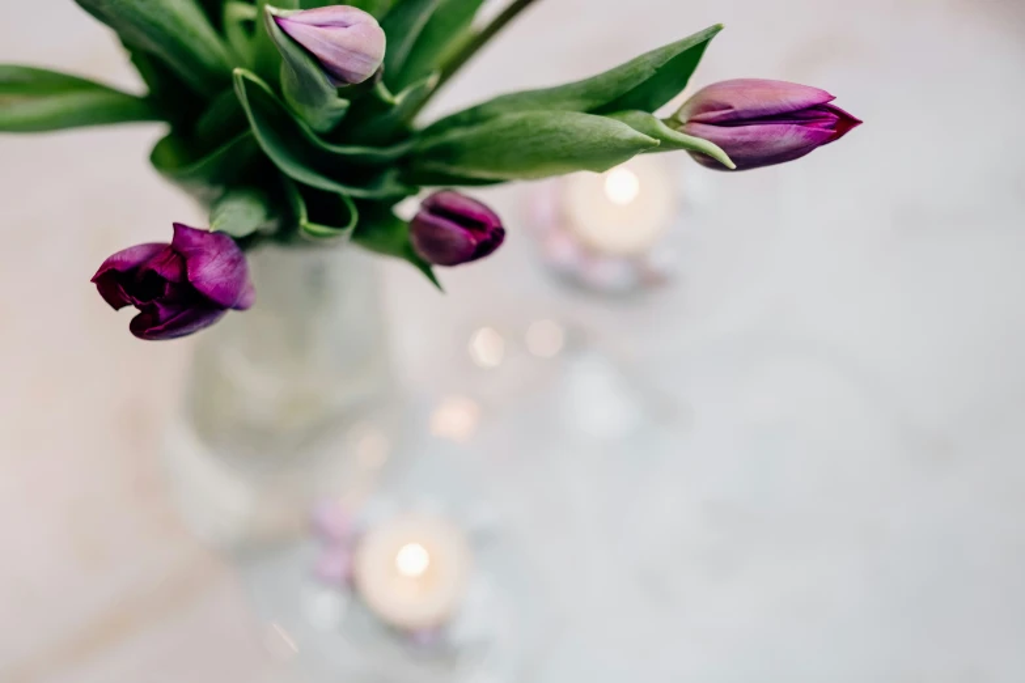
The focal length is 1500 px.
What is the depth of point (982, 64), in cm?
84.9
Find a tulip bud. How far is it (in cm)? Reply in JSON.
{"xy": [762, 121], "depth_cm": 40.3}
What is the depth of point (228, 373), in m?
0.61
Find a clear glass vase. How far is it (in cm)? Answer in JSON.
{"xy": [286, 398], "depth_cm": 61.4}
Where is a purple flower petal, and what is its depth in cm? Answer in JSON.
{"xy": [749, 101], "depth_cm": 40.3}
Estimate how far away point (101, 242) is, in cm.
73.7
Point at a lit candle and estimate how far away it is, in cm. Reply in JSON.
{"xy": [413, 571], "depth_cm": 67.1}
